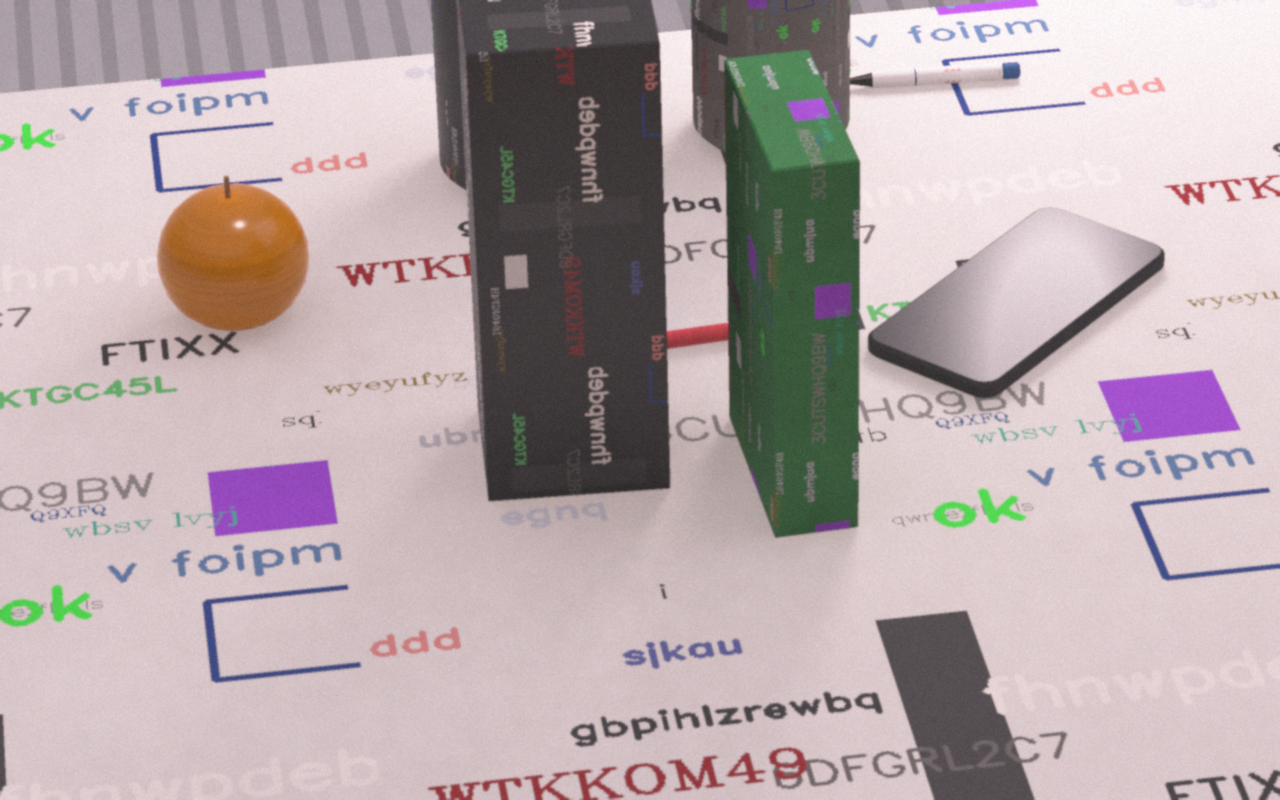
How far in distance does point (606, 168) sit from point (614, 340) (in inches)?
3.15

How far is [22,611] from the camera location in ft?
5.757

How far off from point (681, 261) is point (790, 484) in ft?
0.722

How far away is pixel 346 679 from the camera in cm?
171.2

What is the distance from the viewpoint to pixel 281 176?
2.035 m

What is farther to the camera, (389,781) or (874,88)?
(874,88)

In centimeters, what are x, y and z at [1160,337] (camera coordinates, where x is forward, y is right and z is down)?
(190.3, 22.4, -2.7)

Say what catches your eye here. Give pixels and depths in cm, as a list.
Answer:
- phone (1016,302): 191.4 cm
- pen (938,75): 208.8 cm

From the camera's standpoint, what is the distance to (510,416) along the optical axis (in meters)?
1.788

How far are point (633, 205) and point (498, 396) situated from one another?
10.2cm

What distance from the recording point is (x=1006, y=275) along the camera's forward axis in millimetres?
1933

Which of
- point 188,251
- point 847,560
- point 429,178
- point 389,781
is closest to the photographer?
point 389,781

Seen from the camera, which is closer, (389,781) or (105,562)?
(389,781)

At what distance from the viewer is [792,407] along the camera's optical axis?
175.1 centimetres

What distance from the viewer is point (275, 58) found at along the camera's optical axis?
12.410 feet

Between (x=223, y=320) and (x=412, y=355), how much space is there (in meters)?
0.083

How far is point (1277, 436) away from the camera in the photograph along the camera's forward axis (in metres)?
1.838

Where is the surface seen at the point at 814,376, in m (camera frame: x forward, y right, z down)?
(1.745, 0.069, -0.009)
